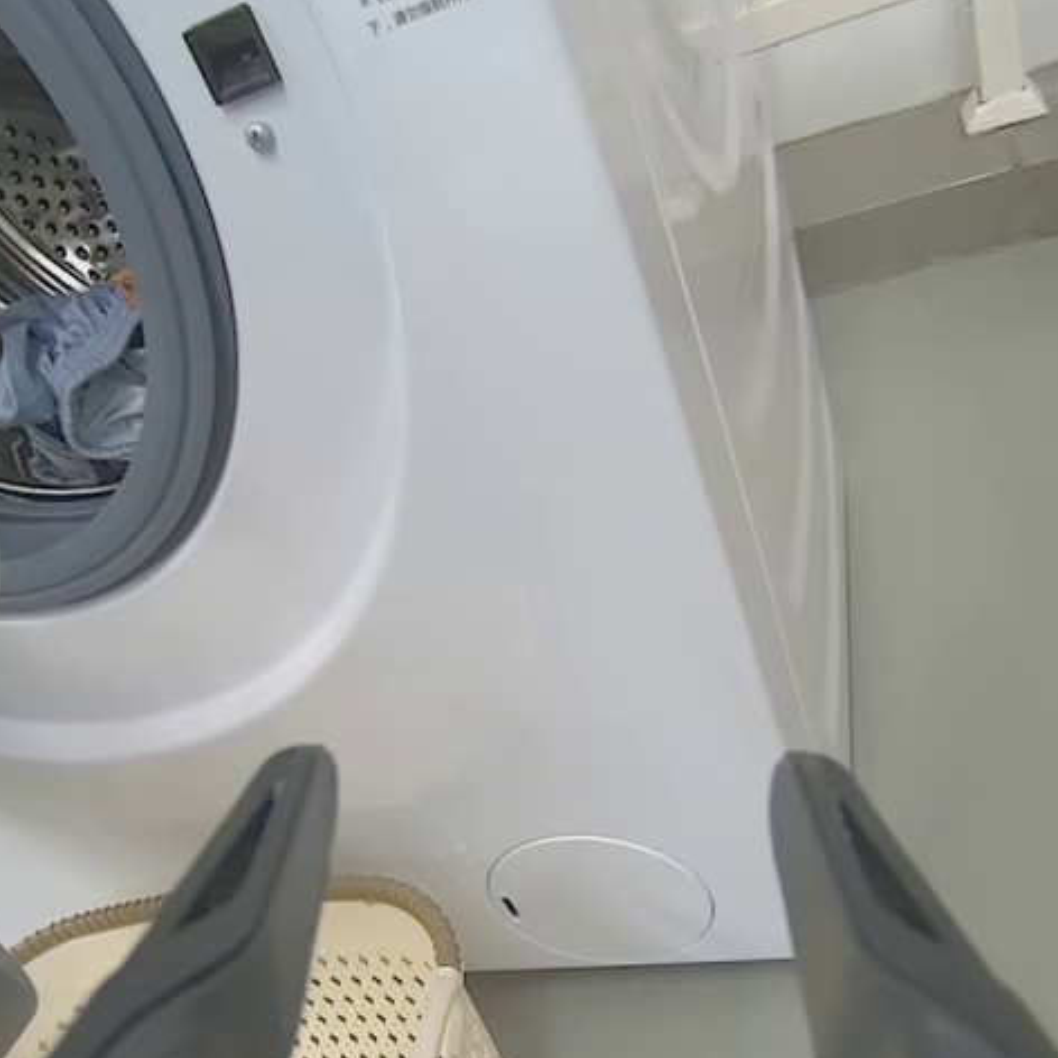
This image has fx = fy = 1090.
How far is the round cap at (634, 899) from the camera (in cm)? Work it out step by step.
True span ≈ 9.8 cm
Endpoints: (494, 899), (711, 899)
Apparent span = 711 - 494 = 217 px
Depth = focal length * true span / apparent span = 1090 * 9.8 / 217 = 49.2 cm
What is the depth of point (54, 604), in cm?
45.9
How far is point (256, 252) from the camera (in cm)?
33.5
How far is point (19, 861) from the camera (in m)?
0.566
